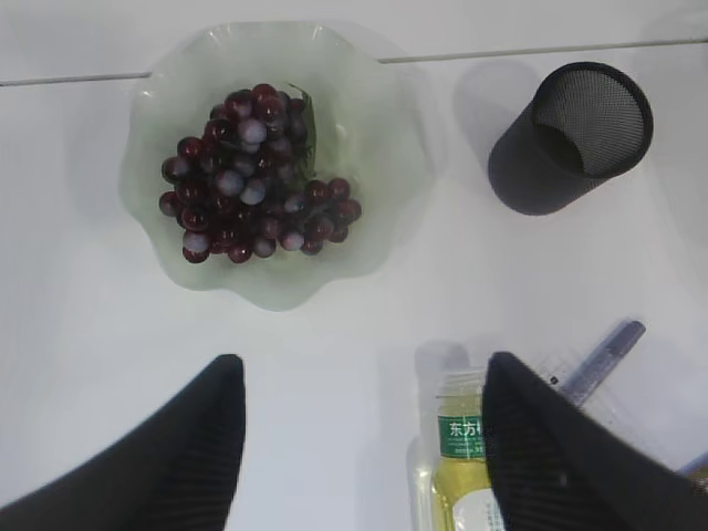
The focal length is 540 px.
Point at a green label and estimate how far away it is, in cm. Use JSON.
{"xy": [460, 431], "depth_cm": 37.5}
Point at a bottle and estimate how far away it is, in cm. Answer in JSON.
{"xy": [466, 506], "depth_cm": 35.6}
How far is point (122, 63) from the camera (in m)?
0.463
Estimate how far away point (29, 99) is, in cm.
45.1
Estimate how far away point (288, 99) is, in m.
0.397
